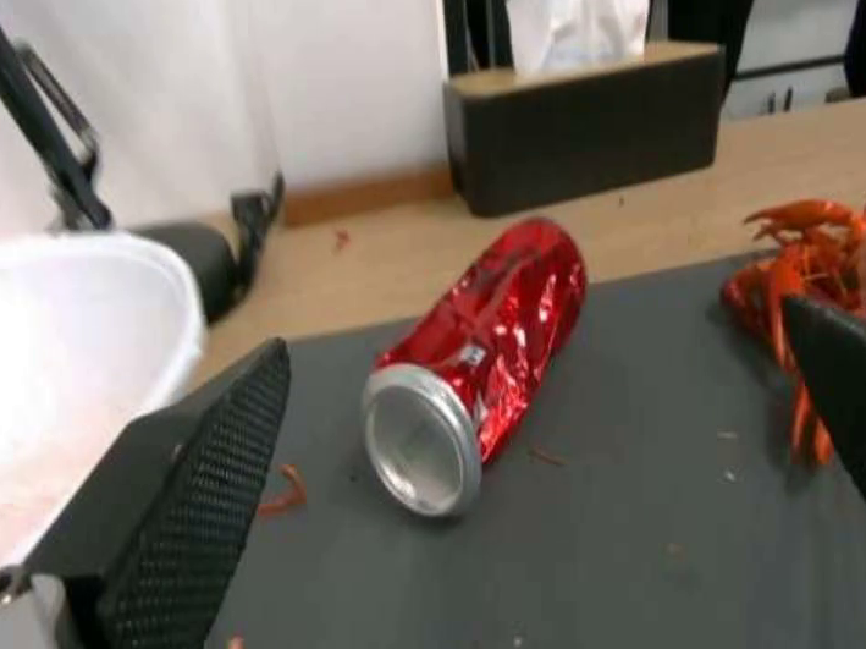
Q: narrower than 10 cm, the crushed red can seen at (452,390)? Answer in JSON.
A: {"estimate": true}
